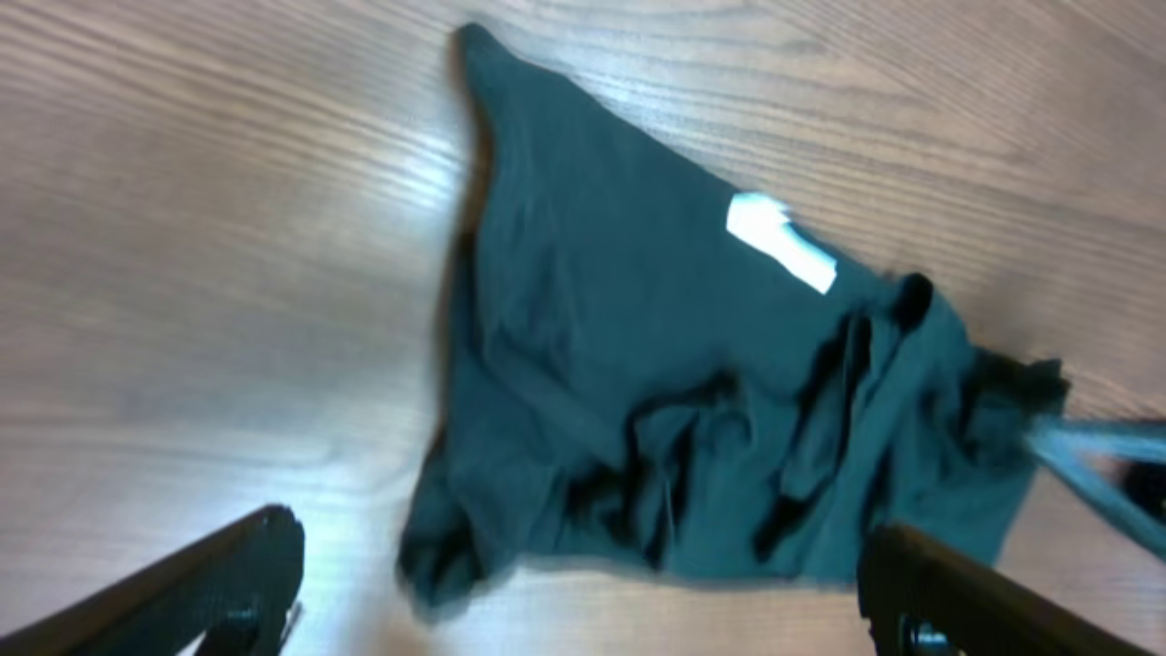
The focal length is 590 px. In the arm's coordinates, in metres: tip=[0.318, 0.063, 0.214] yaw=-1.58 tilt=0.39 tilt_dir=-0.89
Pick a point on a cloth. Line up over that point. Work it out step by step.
Cloth: at (715, 416)
Where the gripper would land: (450, 308)
Gap right in the picture ≈ 0.148 m
Gap up in the picture ≈ -0.067 m
Picture right, in the arm's axes = (cos(yaw), sin(yaw)) = (cos(-1.58), sin(-1.58)) = (-0.009, -1.000)
Picture up, in the arm's axes = (-sin(yaw), cos(yaw)) = (1.000, -0.009)
Move = gap right * picture right + gap up * picture up = 0.148 * (-0.009, -1.000) + (-0.067) * (1.000, -0.009) = (-0.068, -0.147) m
Target = tip + move = (0.318, 0.063) + (-0.068, -0.147) = (0.250, -0.084) m
Length of the move = sqrt((-0.068)^2 + (-0.147)^2) = 0.162 m
Lined up already (within 0.02 m)? 0.162 >= 0.02, so no
